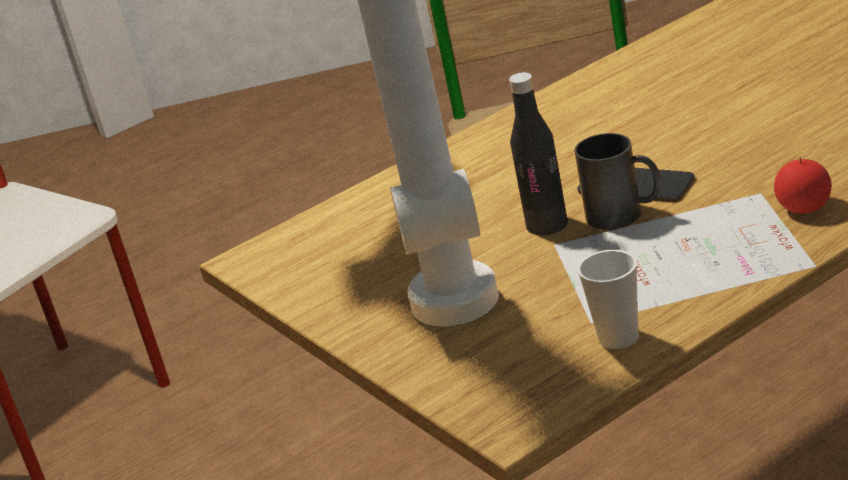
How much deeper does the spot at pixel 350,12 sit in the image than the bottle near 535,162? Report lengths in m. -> 2.82 meters, approximately.
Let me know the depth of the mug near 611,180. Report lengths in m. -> About 2.13 meters from the camera.
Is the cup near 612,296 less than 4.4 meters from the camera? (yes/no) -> yes
